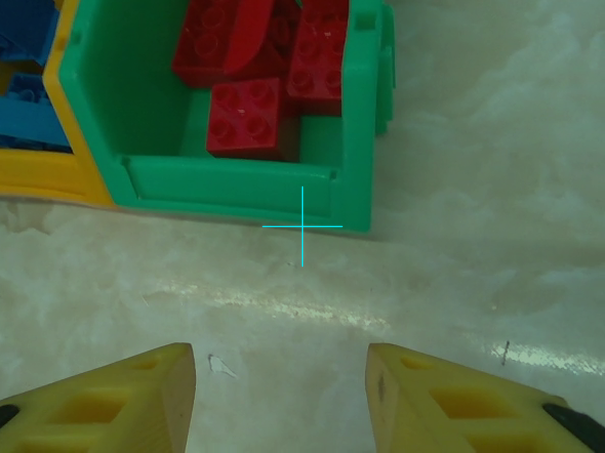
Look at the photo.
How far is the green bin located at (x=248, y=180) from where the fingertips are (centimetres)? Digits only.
8.5
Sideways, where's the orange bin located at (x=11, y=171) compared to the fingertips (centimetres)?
14.0 left
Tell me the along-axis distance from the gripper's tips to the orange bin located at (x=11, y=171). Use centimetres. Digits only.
13.1
